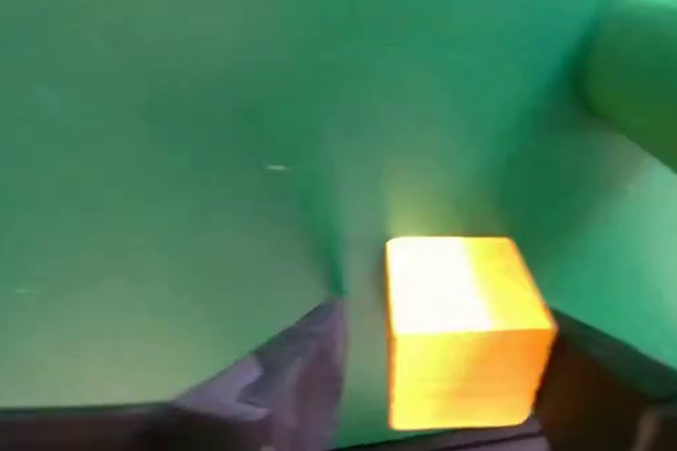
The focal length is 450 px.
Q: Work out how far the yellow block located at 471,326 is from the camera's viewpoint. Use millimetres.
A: 82 mm
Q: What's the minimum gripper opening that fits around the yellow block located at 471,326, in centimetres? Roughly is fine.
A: 3 cm
